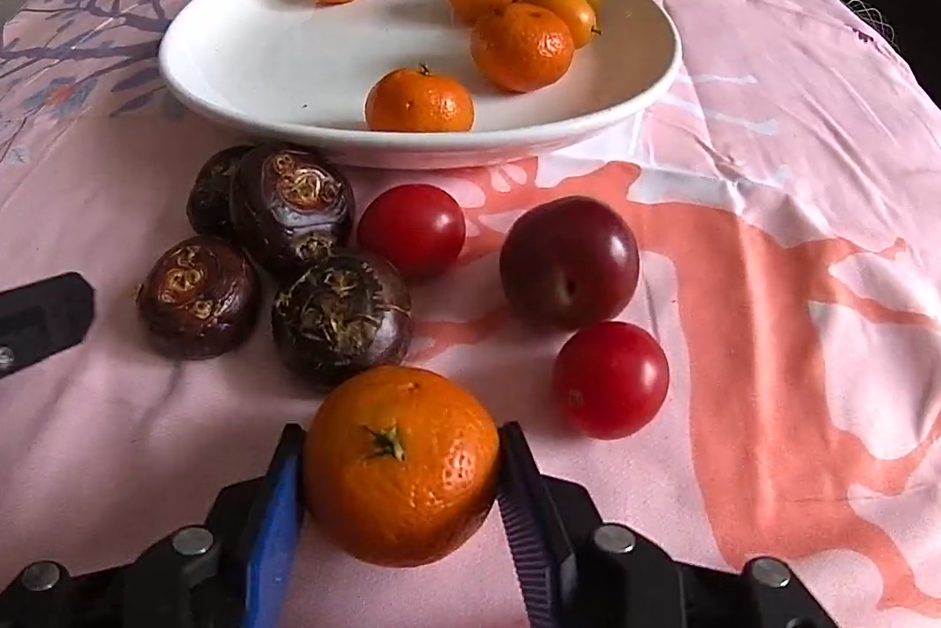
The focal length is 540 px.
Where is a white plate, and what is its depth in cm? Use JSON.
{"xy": [260, 59], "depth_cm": 25.5}
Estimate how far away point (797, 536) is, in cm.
11.2
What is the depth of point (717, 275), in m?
0.17
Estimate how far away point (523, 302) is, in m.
0.15
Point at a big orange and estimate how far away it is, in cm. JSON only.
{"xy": [401, 451], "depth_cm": 9.8}
